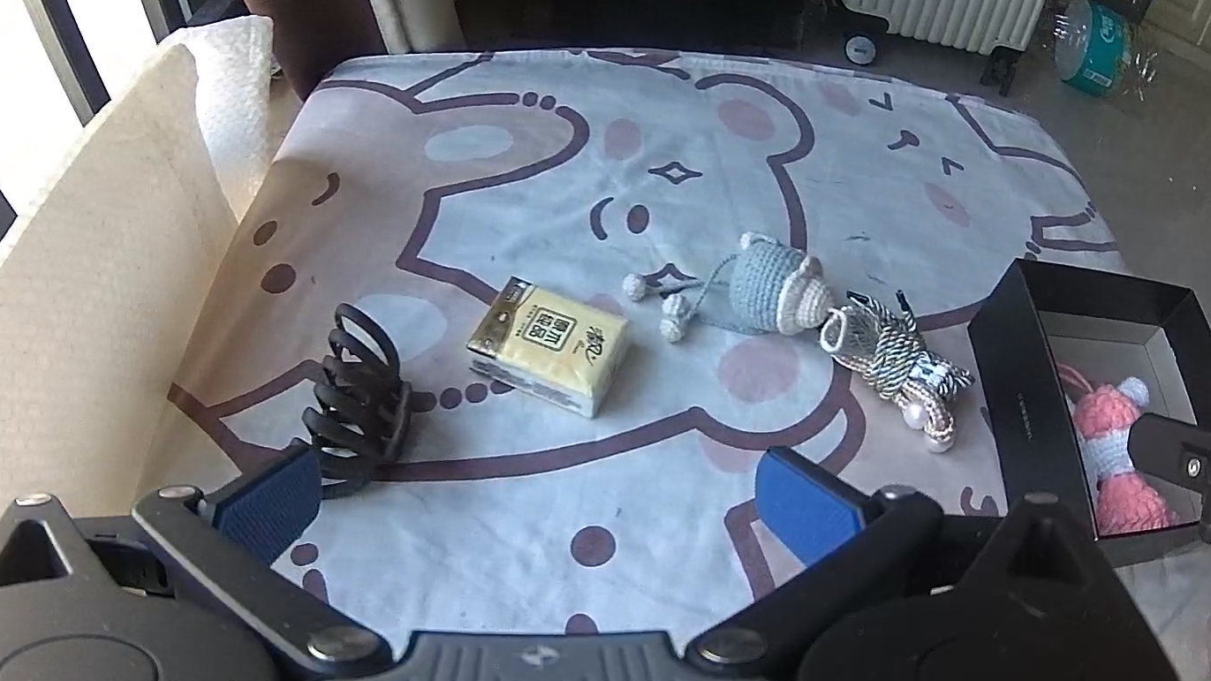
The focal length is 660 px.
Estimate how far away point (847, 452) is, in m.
0.319
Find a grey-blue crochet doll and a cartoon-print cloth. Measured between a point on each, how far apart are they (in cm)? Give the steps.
Grey-blue crochet doll: at (768, 285), depth ≈ 33.9 cm
Cartoon-print cloth: at (424, 182), depth ≈ 46.0 cm
Offset across the image ≈ 21.8 cm
Depth offset = 46.0 - 33.9 = 12.1 cm
Straight-line distance = sqrt(offset across the image^2 + depth offset^2) = sqrt(21.8^2 + 12.1^2) = 24.9 cm
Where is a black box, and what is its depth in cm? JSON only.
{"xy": [1027, 337], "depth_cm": 29.4}
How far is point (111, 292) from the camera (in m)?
0.297
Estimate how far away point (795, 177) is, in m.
0.454
